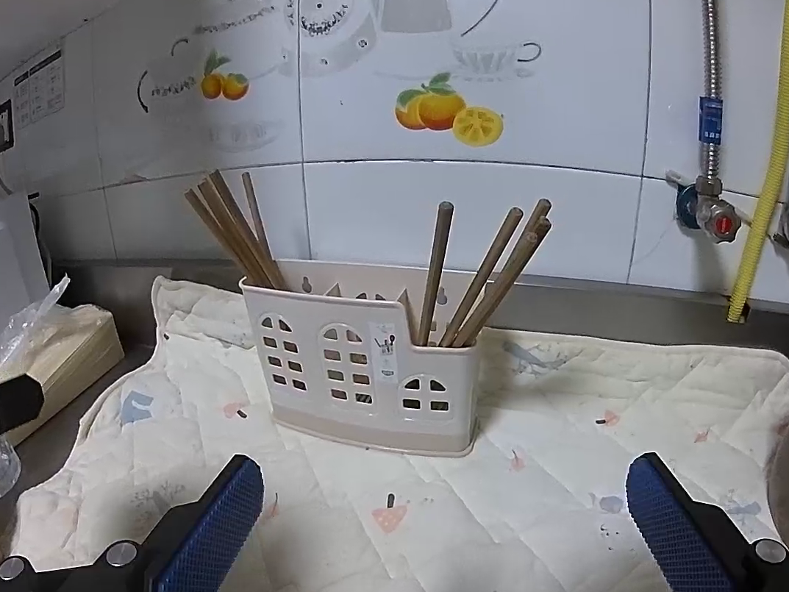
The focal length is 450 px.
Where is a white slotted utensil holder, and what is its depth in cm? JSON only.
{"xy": [342, 367], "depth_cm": 35.0}
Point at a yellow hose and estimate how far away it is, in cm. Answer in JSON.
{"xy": [783, 62], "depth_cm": 24.8}
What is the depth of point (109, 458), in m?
0.338
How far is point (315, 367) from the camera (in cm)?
35.8
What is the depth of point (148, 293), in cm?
50.3
